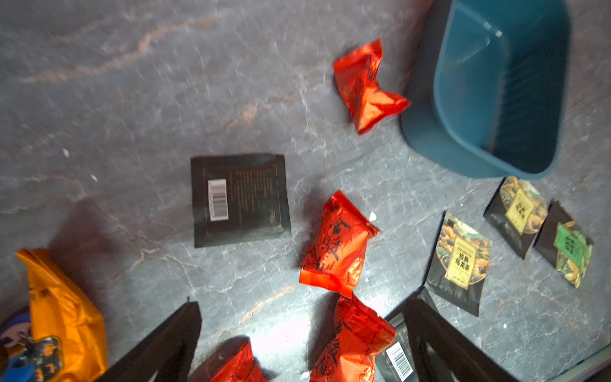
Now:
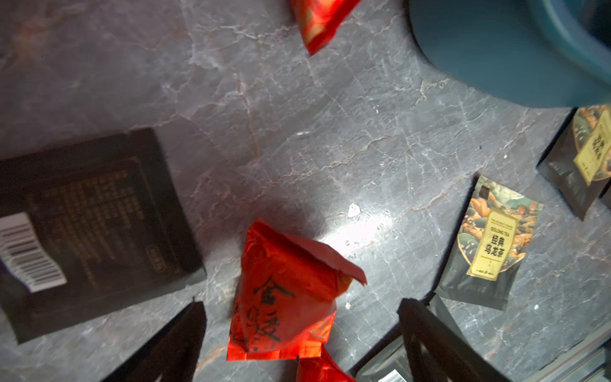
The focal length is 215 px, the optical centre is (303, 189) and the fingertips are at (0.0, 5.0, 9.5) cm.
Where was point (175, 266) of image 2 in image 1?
[279, 223]
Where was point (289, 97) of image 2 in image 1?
[344, 152]
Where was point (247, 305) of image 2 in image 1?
[324, 235]
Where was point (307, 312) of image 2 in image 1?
[355, 239]
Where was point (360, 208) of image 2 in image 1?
[376, 216]
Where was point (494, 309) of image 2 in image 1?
[470, 315]
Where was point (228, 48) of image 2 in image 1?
[321, 128]
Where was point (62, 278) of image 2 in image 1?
[227, 216]
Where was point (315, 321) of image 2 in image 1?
[357, 251]
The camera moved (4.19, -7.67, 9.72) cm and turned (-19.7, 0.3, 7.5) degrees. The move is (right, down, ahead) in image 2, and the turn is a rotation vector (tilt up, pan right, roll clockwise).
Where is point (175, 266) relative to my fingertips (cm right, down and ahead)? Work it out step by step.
Same point in image 1: (279, 223)
Lens distortion: small
Without the rotation = (279, 223) rotated by (19.7, -0.3, -7.5) degrees = (278, 151)
Parallax in y = 151 − 266 = -115 px
Pixels from centre = 151 − 189 = -38 px
Depth = (focal length × move down − pixels from centre × move ahead) ÷ parallax = (215 × (-7.67) − (-38) × 9.72) ÷ (-115) = (-1649.05 − (-369.36)) ÷ (-115) = -1279.69 ÷ (-115) = 11.1 cm
Right of the camera ≈ -6.6 cm
Down from the camera ≈ 3.7 cm
From the fingertips = (right, down, depth) − fingertips = (-6.6, 3.7, 11.1) − (0.0, 5.0, 9.5) = (-6.6, -1.3, 1.6) cm
Between the fingers? no
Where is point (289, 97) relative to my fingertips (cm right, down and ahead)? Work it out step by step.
Same point in image 1: (344, 152)
Lens distortion: small
Without the rotation = (344, 152) rotated by (19.7, -0.3, -7.5) degrees = (337, 62)
Parallax in x = 337 − 289 = 48 px
Pixels from centre = 337 − 303 = 34 px
Depth = (focal length × move right − pixels from centre × move ahead) ÷ parallax = (215 × 4.19 − 34 × 9.72) ÷ 48 = (900.85 − 330.48) ÷ 48 = 570.37 ÷ 48 = 11.9 cm
Right of the camera ≈ -0.8 cm
Down from the camera ≈ -4.8 cm
From the fingertips = (right, down, depth) − fingertips = (-0.8, -4.8, 11.9) − (0.0, 5.0, 9.5) = (-0.8, -9.8, 2.4) cm
Between the fingers? no
